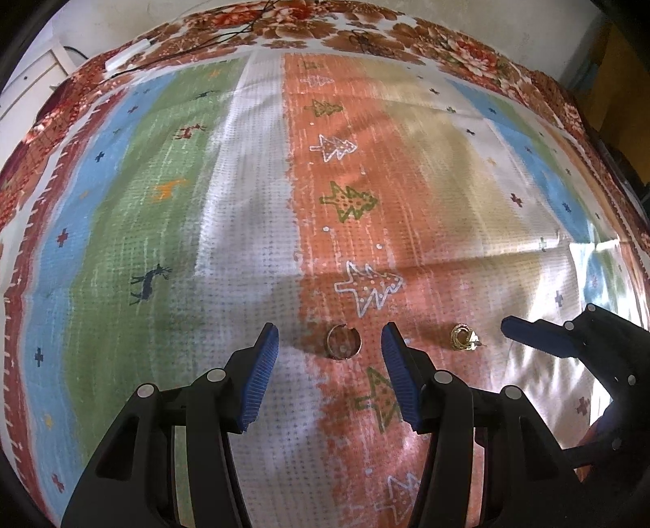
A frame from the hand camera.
How much is the distance from the striped cloth at pixel (x=252, y=227) to point (x=497, y=358)?
approx. 0.190 m
From where the camera is, is point (x=159, y=348) the more distant one compared to point (x=318, y=185)? Answer yes or no.
no
Distance of the striped cloth at pixel (x=252, y=227) from camera < 0.094 m? Answer yes or no.
no
